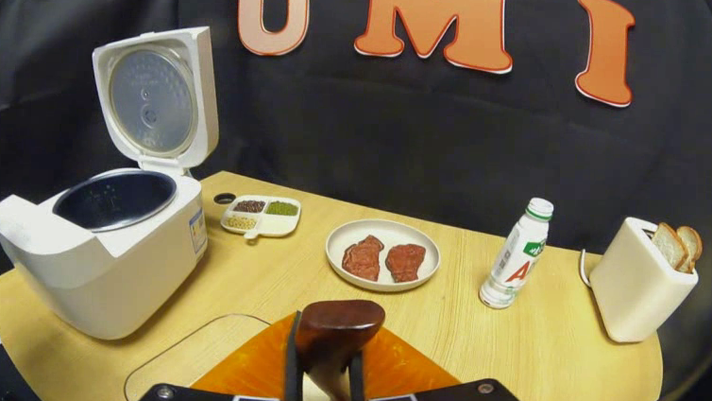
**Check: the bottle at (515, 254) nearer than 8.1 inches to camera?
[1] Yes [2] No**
[2]

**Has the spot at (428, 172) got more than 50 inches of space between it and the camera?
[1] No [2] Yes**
[1]

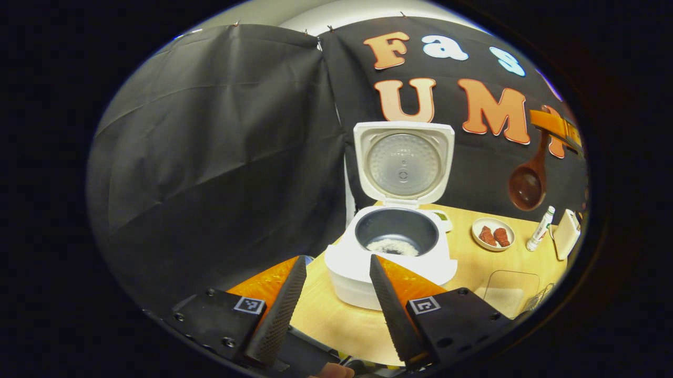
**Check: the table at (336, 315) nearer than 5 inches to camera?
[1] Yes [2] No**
[2]

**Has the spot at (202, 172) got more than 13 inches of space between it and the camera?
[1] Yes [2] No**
[1]

